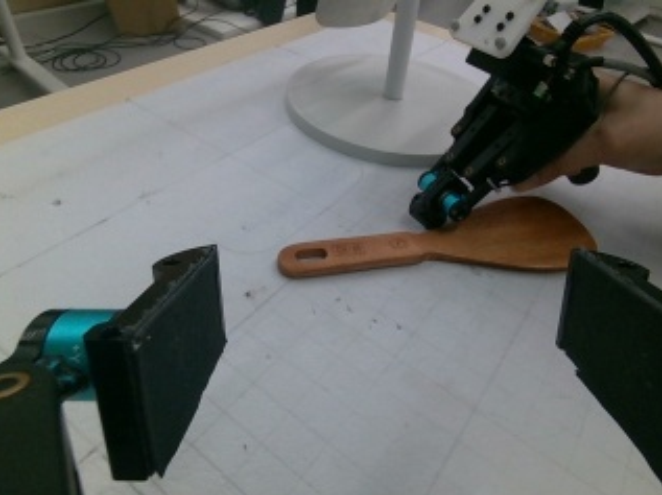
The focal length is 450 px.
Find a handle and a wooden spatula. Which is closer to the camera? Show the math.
Handle: pixel (335, 255), depth: about 28.1 cm
Wooden spatula: pixel (521, 234), depth: about 31.8 cm
Compare the depths: 28.1 < 31.8
Closer: handle
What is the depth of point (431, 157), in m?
0.37
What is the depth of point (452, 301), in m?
0.27
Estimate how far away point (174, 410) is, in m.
0.07
